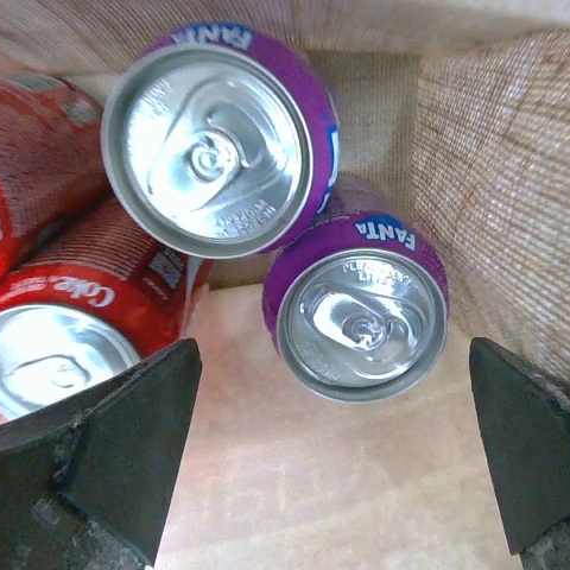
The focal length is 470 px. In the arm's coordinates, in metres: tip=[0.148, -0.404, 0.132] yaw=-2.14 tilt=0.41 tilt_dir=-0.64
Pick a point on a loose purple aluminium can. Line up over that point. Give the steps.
Loose purple aluminium can: pixel (362, 321)
Going straight down, the gripper lands at: (332, 343)
Error right in the image ~ 0.008 m
Error up in the image ~ 0.013 m
Image right, in the arm's axes = (cos(yaw), sin(yaw)) = (cos(-2.14), sin(-2.14)) = (-0.539, -0.842)
Image up, in the arm's axes = (-sin(yaw), cos(yaw)) = (0.842, -0.539)
Move = error right * image right + error up * image up = 0.008 * (-0.539, -0.842) + 0.013 * (0.842, -0.539) = (0.007, -0.014) m
Target = tip + move = (0.148, -0.404) + (0.007, -0.014) = (0.155, -0.418) m
Length of the move = sqrt(0.007**2 + (-0.014)**2) = 0.016 m
Lined up before the move (within 0.02 m)? 0.016 < 0.02, so yes
